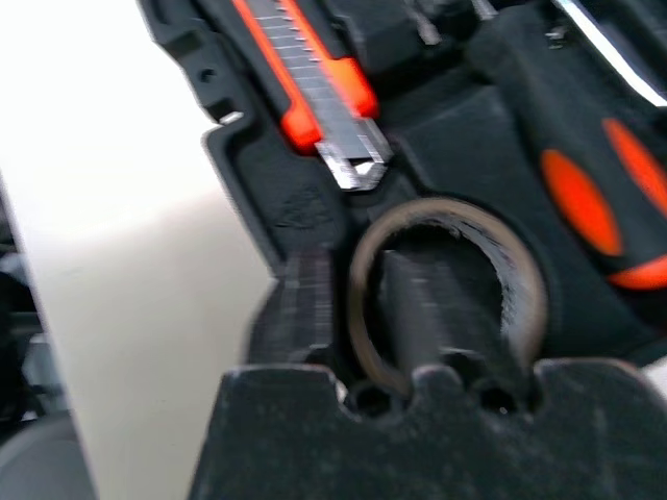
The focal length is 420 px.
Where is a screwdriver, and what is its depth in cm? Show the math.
Position in the image: (323, 98)
Edge pixels: (271, 103), (345, 54)
Apparent span = √((345 - 271)² + (103 - 54)²) = 89 px
Physical span ≈ 2.7 cm
Distance = focal length × physical span / apparent span = 420 × 2.7 / 89 = 12.7 cm
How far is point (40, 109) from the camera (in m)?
0.15
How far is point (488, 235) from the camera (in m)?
0.11
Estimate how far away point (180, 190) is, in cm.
14.1
